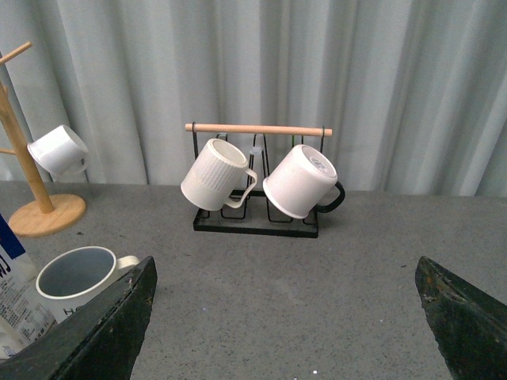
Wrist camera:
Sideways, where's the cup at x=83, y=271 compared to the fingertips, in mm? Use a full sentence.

Taken left-right from the claw, the cup at x=83, y=271 is located 224 mm to the left.

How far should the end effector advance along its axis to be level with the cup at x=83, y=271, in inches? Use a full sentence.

The cup at x=83, y=271 lies ahead of the gripper tips, along the gripper axis, by 8.5 in.

